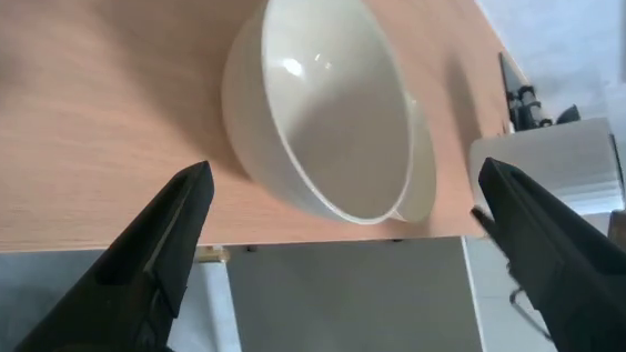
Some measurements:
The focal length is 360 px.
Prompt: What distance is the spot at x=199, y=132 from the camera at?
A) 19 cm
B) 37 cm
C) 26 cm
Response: A

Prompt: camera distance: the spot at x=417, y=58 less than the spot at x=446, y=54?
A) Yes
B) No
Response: A

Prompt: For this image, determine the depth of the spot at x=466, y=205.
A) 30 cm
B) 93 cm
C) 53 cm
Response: C

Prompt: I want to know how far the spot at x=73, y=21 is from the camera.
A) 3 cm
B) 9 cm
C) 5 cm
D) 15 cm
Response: D

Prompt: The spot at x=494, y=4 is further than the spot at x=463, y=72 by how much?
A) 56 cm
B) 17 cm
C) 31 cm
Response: C

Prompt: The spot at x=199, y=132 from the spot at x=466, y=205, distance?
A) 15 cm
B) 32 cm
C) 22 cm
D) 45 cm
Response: D

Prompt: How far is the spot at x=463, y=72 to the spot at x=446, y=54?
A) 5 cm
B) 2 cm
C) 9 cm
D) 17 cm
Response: C

